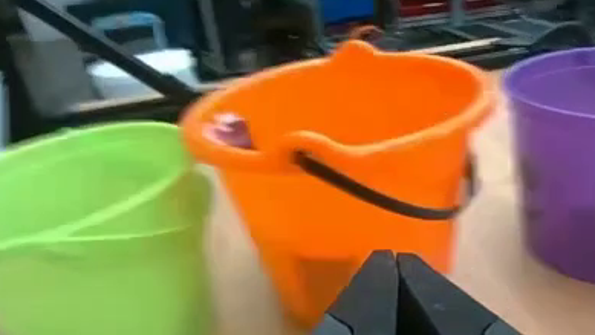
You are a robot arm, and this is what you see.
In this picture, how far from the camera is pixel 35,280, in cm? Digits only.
22.7
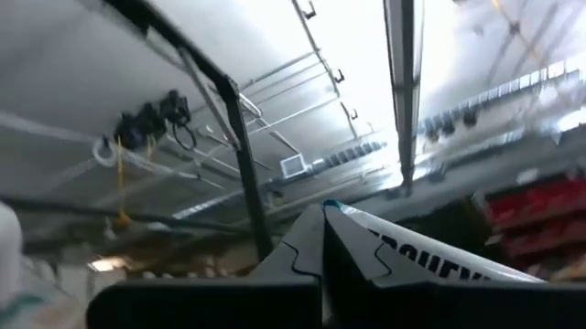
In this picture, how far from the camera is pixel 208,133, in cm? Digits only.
344.6
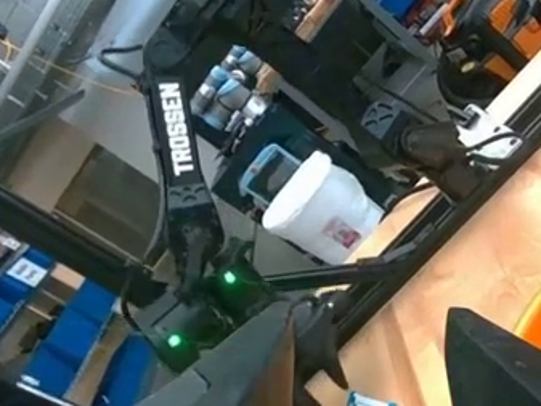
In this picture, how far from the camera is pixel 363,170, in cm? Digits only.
267.4
